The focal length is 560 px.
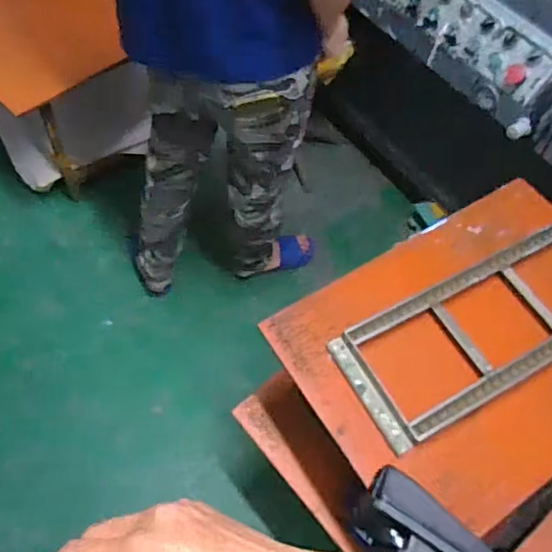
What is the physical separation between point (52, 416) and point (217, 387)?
452 mm

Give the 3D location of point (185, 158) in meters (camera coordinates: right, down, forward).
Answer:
(-0.216, -0.280, 1.297)

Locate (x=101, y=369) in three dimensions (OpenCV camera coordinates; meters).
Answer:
(-0.495, 0.259, 1.578)

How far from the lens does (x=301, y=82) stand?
97.1 cm

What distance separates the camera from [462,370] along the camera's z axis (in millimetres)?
959

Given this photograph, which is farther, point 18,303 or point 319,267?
point 319,267

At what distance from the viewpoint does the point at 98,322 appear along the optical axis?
63.94 inches

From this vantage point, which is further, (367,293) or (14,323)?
(14,323)

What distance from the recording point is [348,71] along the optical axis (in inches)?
67.95

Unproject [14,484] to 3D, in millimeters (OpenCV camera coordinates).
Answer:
(-642, 506, 1386)

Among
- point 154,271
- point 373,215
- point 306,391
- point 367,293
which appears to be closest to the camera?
point 306,391

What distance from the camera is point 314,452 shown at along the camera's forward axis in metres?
1.09

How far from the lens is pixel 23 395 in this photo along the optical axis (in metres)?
1.53

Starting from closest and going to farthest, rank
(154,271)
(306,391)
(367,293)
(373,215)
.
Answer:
(306,391)
(367,293)
(154,271)
(373,215)

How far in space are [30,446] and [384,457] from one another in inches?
39.29

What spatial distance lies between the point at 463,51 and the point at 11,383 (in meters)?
1.42

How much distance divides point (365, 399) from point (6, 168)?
4.867 feet

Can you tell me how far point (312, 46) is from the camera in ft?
3.02

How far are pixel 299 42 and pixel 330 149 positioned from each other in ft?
3.19

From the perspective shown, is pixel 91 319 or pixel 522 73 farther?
pixel 91 319

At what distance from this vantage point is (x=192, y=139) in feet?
4.14

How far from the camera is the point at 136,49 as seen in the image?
968 mm

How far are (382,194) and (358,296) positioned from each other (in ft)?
3.50
